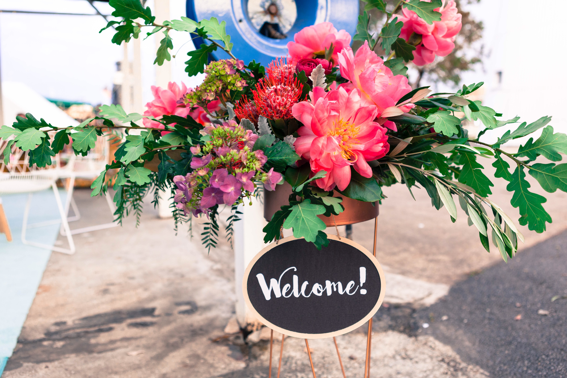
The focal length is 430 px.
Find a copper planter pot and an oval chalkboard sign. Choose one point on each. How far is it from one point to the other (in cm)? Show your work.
Copper planter pot: pixel (339, 220), depth ~ 76.9 cm
Oval chalkboard sign: pixel (313, 287), depth ~ 80.6 cm
Offset across the image ~ 13.8 cm
Depth offset = 80.6 - 76.9 = 3.7 cm
Distance = sqrt(offset across the image**2 + depth offset**2) = sqrt(13.8**2 + 3.7**2) = 14.3 cm
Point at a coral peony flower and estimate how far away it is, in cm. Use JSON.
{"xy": [338, 135], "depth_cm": 66.2}
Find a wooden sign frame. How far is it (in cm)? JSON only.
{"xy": [314, 335], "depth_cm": 81.7}
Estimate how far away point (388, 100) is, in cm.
67.5
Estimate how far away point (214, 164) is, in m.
0.629
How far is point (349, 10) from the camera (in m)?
1.127
